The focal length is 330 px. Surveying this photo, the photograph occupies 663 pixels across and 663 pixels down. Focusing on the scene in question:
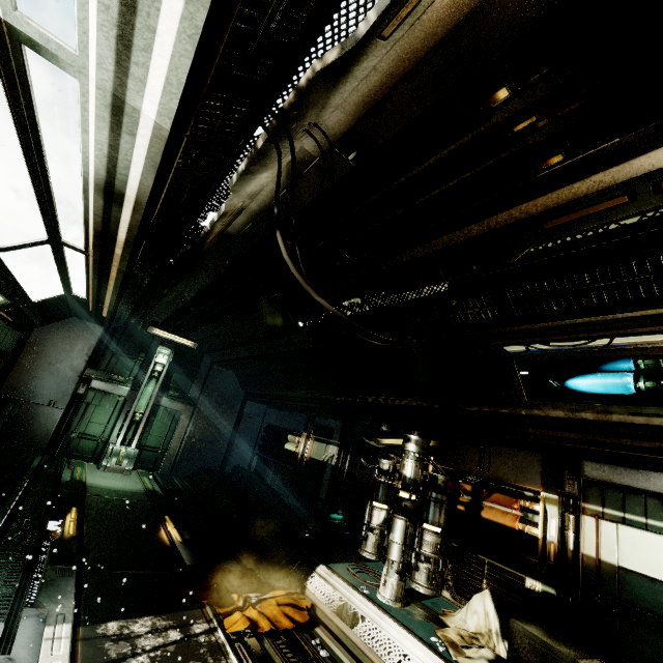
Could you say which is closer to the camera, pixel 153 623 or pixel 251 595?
pixel 153 623

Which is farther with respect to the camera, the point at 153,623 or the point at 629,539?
the point at 629,539

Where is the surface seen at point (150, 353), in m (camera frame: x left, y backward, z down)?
(6.27, -11.50, 0.77)

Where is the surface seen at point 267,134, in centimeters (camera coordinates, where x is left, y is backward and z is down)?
(45, -236, -141)

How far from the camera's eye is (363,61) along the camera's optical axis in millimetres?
2086

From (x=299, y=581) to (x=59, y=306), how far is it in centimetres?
843

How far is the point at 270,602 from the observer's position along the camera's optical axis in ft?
15.1

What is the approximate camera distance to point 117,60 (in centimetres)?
186

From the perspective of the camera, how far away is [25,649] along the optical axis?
2975mm

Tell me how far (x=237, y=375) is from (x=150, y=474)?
4.32m

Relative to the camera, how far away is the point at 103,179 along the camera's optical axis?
2.99 m

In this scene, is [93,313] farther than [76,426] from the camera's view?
No

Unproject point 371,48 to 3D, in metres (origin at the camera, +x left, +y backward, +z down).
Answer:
(-0.24, -2.00, -1.71)

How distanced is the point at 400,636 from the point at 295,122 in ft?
18.8

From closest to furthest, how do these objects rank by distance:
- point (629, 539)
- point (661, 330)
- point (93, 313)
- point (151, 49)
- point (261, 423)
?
point (151, 49) → point (661, 330) → point (629, 539) → point (93, 313) → point (261, 423)

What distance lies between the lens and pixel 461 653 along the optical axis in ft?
12.9

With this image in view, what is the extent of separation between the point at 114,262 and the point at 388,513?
593 cm

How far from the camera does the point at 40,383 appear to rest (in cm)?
974

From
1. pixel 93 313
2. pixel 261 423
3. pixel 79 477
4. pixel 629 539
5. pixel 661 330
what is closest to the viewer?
pixel 661 330

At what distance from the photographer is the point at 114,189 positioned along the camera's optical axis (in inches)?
122

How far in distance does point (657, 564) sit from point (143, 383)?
1223 cm

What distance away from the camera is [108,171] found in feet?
9.37

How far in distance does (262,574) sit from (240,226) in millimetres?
5781
